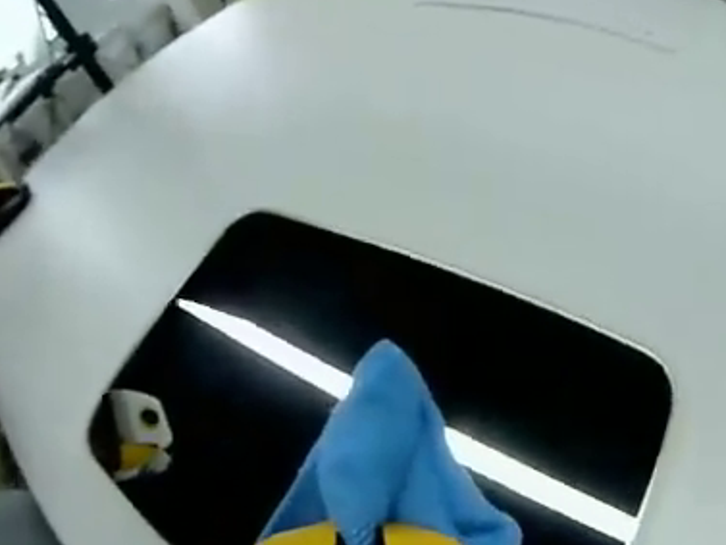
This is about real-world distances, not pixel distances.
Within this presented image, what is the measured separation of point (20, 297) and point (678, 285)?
0.455 metres

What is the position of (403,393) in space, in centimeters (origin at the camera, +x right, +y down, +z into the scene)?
(1.3, 3.8, 12.5)

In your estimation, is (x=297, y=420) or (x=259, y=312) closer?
(x=297, y=420)

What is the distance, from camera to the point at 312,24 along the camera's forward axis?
1.415 feet

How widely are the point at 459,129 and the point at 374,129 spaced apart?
0.054 metres

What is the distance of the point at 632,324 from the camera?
0.143 metres

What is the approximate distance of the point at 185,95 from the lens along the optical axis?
38.7 centimetres

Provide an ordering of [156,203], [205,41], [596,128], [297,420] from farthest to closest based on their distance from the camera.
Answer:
[205,41], [156,203], [596,128], [297,420]

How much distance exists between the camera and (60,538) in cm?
13.1

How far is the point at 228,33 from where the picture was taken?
0.514 metres

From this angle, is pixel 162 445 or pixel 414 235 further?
pixel 414 235

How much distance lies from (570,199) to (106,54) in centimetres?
427.1

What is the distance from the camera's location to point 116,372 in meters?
0.183

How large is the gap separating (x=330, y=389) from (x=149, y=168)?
0.264m

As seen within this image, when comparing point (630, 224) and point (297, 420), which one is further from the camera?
point (630, 224)

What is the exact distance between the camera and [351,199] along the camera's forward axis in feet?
0.710

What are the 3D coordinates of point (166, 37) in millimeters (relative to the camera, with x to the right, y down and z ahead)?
(-1926, -2535, 3338)

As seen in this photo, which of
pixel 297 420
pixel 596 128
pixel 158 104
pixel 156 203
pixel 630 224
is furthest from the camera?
pixel 158 104

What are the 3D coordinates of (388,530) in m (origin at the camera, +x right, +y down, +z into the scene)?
(0.007, 0.063, 0.085)

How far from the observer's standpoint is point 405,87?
0.917 ft

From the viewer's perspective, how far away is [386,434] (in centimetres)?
11.2

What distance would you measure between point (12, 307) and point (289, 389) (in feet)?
0.968
